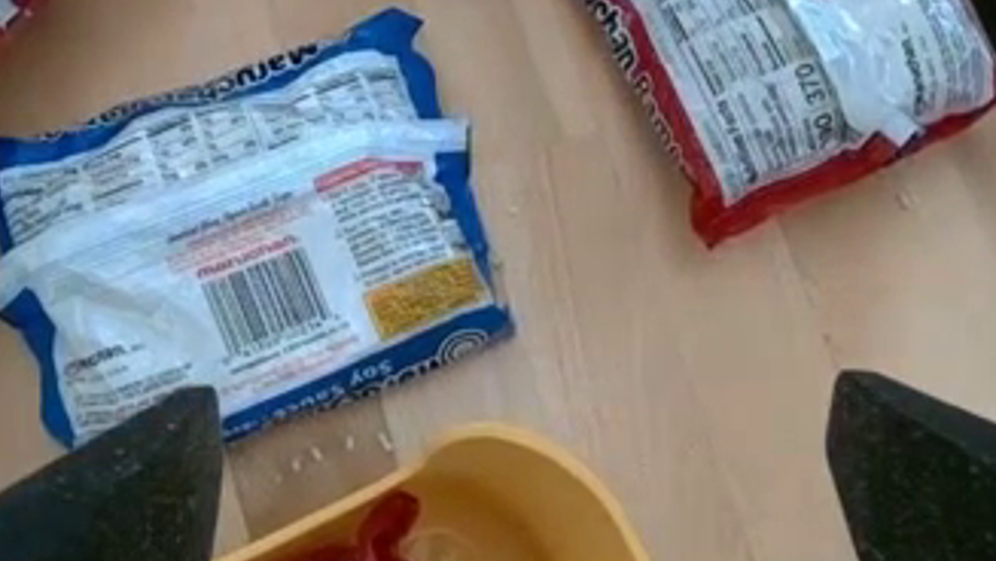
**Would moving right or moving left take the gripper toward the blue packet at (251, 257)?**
Left.

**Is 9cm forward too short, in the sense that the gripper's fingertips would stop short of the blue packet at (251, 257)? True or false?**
True.

